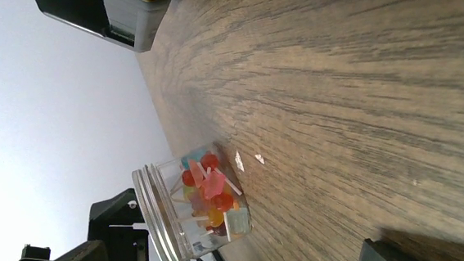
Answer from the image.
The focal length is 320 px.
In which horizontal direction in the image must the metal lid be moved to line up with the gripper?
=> Right.
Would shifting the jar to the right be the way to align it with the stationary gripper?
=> Yes.
